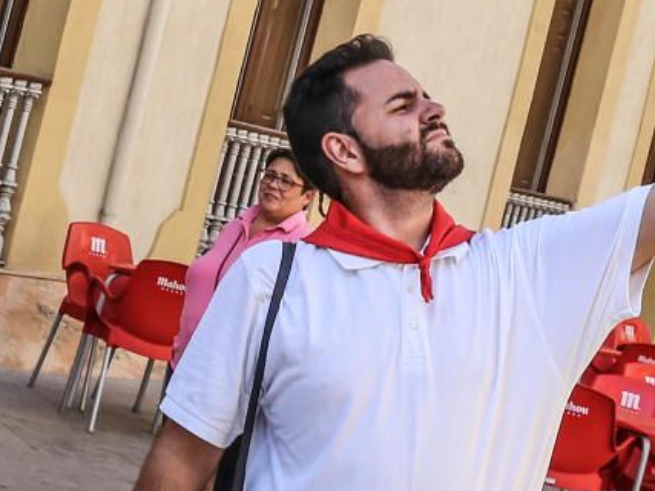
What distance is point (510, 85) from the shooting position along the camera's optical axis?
15202 mm

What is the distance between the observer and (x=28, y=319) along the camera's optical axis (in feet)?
37.2

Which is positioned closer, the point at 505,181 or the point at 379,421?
the point at 379,421

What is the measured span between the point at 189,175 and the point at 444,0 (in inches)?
116

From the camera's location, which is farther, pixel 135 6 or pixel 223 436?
pixel 135 6

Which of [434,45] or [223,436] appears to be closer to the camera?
[223,436]

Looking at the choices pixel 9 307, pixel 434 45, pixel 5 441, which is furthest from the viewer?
pixel 434 45

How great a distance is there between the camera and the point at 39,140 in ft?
37.1

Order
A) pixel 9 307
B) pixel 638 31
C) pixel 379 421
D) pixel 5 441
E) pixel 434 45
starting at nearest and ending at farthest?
pixel 379 421, pixel 5 441, pixel 9 307, pixel 434 45, pixel 638 31

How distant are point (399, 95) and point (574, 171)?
14.1 m

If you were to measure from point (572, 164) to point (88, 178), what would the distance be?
633cm

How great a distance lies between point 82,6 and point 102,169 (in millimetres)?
1129

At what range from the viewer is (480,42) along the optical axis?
48.3 ft

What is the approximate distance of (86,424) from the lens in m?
10.1

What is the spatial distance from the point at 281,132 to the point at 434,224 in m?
10.3

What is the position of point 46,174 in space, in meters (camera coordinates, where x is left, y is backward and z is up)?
(1.73, -11.44, 0.44)

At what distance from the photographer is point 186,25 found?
12.1m

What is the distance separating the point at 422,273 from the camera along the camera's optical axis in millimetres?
2748

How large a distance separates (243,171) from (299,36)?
1216 mm

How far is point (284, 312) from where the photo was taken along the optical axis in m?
2.76

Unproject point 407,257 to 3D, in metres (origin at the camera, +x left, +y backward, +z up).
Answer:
(-0.12, -2.77, -0.02)

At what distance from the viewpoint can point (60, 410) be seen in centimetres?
1028

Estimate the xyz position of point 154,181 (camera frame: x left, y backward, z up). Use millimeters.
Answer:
(1146, -12214, 421)
